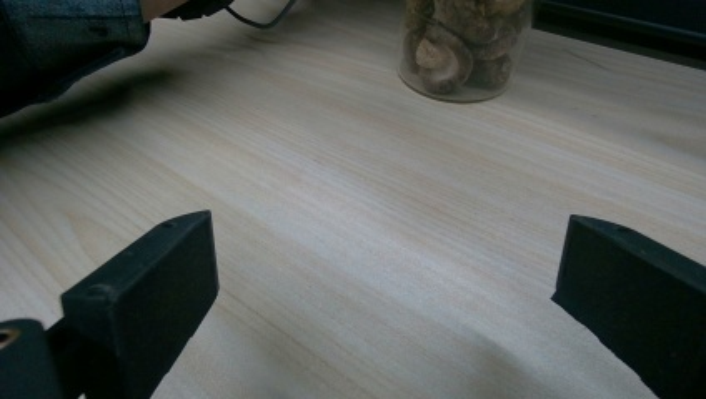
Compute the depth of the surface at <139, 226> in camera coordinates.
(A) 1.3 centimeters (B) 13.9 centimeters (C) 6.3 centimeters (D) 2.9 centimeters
(B)
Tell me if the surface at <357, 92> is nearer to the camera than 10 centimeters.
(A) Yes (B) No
(B)
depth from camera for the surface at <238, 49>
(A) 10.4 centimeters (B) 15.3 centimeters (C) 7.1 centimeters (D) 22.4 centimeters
(D)
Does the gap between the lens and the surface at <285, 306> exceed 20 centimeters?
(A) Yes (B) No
(B)
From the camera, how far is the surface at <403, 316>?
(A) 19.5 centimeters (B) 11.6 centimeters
(B)
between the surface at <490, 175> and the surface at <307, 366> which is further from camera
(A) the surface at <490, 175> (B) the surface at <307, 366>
(A)
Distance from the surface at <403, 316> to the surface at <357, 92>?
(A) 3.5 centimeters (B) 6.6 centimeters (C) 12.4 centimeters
(C)
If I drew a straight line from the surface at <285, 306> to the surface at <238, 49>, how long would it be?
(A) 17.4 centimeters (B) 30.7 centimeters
(A)
